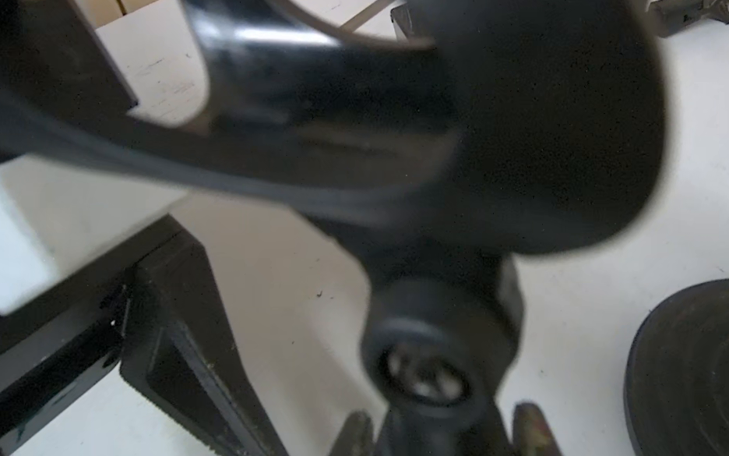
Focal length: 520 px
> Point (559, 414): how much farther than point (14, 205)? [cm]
Point (559, 414) sits 13 centimetres further back.
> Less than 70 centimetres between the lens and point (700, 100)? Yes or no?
Yes.
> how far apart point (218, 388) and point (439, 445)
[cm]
Around 14 centimetres, point to point.
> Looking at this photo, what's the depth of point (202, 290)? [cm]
19 centimetres.
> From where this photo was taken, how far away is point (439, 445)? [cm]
About 7 centimetres.
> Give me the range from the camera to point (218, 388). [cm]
19 centimetres or so.
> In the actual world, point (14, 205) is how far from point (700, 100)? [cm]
approx 37 centimetres
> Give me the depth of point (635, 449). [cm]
The depth is 21 centimetres.
